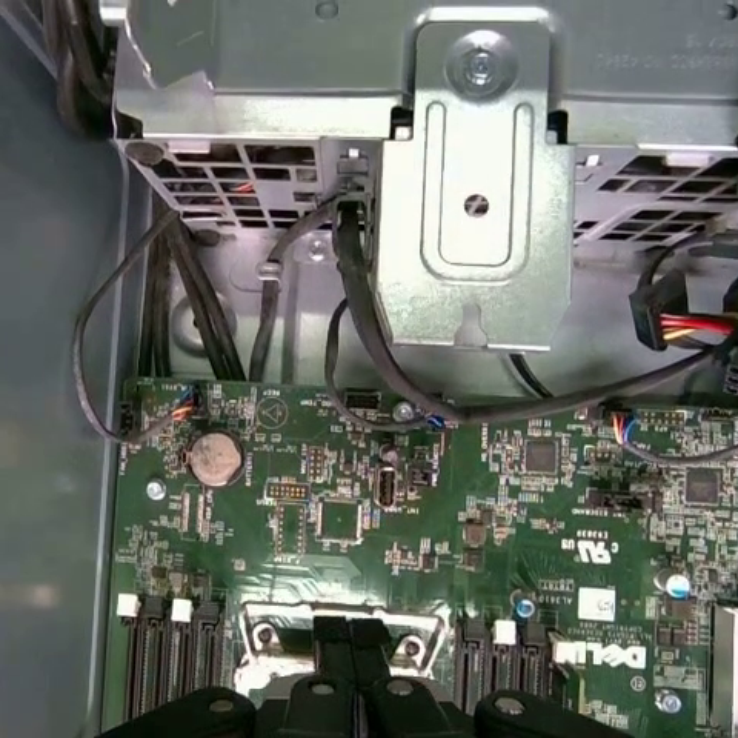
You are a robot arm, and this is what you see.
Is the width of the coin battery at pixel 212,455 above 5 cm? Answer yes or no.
No.
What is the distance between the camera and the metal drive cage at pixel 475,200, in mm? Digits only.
154
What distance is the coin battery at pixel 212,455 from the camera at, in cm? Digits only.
23.1
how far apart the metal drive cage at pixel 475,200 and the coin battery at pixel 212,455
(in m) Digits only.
0.132
